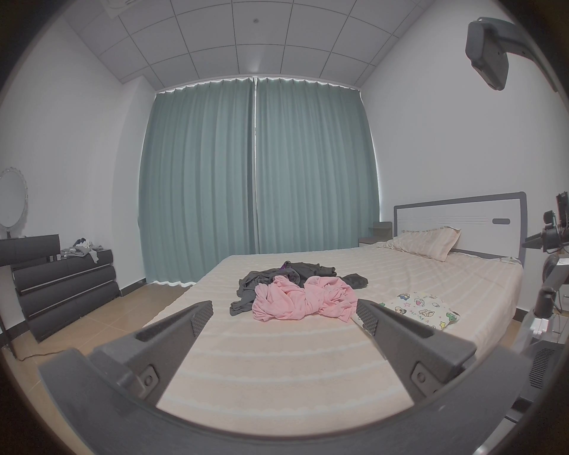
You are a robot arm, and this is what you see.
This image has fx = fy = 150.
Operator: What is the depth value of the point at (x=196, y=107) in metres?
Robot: 1.59
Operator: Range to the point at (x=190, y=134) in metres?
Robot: 1.61
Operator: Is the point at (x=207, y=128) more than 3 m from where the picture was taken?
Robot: no
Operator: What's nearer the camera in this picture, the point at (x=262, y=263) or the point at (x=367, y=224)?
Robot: point at (x=262, y=263)
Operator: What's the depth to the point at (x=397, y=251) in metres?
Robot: 1.19
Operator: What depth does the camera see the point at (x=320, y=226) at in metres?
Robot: 1.87
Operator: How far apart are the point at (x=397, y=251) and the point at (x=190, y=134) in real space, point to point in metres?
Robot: 2.68
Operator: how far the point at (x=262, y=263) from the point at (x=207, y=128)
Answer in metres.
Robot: 1.81
